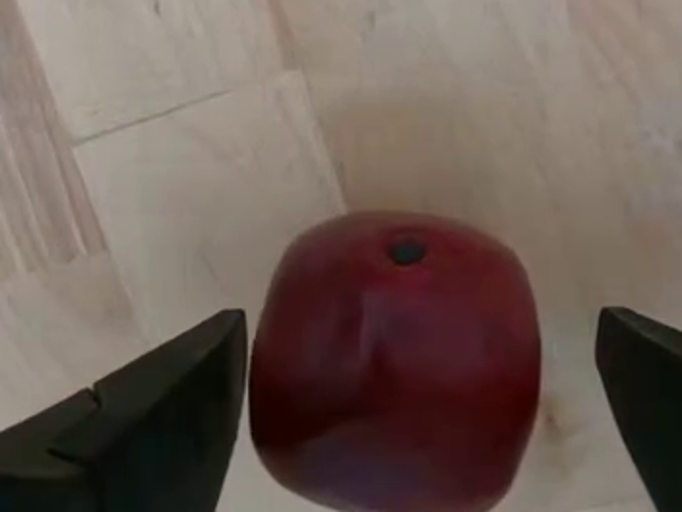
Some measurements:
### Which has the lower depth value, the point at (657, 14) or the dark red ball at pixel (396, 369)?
the dark red ball at pixel (396, 369)

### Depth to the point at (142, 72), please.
115 mm

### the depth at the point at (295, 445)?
84 mm

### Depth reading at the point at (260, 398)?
87 mm

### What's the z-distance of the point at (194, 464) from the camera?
84 mm

